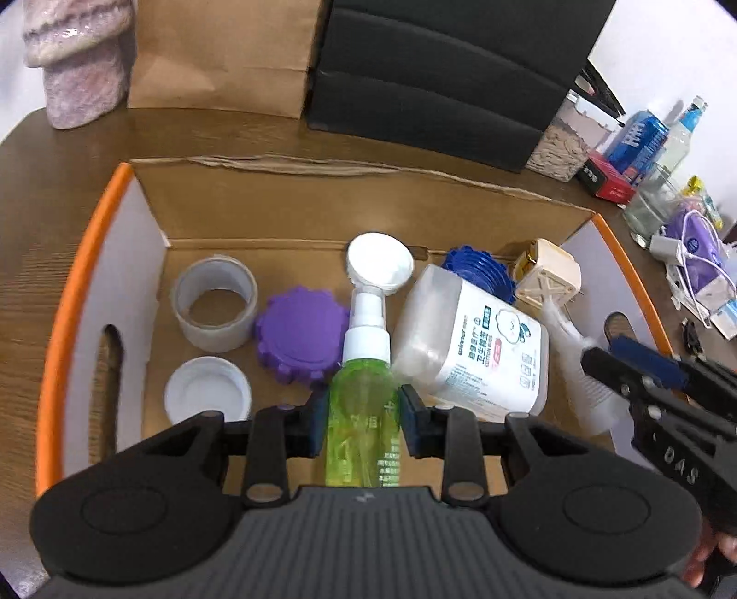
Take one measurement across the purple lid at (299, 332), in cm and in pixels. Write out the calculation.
Actual size ≈ 5.0 cm
Edge pixels: (291, 381), (308, 288)
Size in the image = √((308 - 291)² + (381 - 288)²) = 95 px
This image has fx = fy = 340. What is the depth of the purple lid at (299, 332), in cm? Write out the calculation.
Distance = focal length × actual size / size in the image = 340 × 5.0 / 95 = 17.9 cm
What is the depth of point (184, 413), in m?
0.135
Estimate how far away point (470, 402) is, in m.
0.154
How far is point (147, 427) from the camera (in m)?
0.138
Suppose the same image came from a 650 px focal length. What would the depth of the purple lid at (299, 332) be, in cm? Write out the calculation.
Distance = focal length × actual size / size in the image = 650 × 5.0 / 95 = 34.2 cm
